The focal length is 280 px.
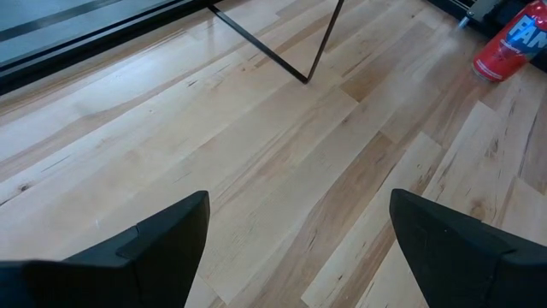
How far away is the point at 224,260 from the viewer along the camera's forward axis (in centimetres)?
25.5

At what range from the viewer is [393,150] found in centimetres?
35.9

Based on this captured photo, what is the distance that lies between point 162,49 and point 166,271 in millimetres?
361

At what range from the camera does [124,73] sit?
1.101ft

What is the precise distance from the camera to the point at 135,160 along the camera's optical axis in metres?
0.284

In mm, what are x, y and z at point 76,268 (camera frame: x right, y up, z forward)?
(-33, -19, 46)

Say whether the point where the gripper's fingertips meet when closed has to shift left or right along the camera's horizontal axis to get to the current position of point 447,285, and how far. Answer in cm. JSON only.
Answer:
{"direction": "right", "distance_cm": 3.7}

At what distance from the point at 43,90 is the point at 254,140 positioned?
23.9 cm

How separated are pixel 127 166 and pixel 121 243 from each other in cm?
24.2

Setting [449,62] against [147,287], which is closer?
[147,287]

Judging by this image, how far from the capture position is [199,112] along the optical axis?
32.9 centimetres

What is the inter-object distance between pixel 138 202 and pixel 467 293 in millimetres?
266

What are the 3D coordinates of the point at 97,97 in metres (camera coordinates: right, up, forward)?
(-0.202, 0.067, 0.312)

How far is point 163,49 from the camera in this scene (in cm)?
36.7

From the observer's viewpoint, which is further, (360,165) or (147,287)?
(360,165)

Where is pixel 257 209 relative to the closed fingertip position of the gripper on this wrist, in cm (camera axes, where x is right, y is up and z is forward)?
(-2.9, -3.5, 17.5)

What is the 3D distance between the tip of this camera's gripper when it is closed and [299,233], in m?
0.181

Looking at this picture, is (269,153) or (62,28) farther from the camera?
(62,28)

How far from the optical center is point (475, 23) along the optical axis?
547 millimetres

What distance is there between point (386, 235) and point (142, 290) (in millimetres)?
284

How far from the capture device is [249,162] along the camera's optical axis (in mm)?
309

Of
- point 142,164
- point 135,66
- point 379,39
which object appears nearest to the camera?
point 142,164

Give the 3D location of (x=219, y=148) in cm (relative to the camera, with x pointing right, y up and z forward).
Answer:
(-6.3, 0.9, 31.1)

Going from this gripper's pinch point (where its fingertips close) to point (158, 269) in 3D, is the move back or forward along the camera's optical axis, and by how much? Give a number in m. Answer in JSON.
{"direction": "back", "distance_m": 0.039}

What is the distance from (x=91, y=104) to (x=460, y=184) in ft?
1.491

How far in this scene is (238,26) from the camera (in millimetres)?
419

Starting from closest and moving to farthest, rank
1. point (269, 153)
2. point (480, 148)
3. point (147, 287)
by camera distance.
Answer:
point (147, 287), point (269, 153), point (480, 148)
